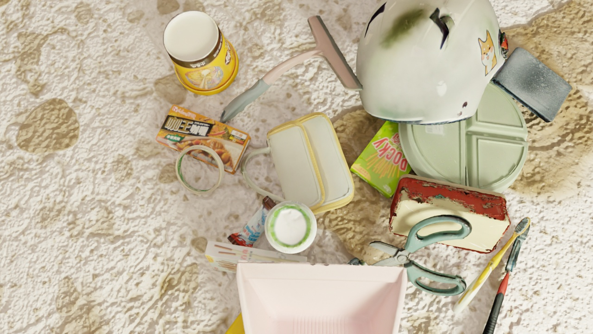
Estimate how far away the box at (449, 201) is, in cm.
66.3
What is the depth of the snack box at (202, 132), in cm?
75.7
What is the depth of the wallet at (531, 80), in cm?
73.3
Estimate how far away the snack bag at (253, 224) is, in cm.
71.2
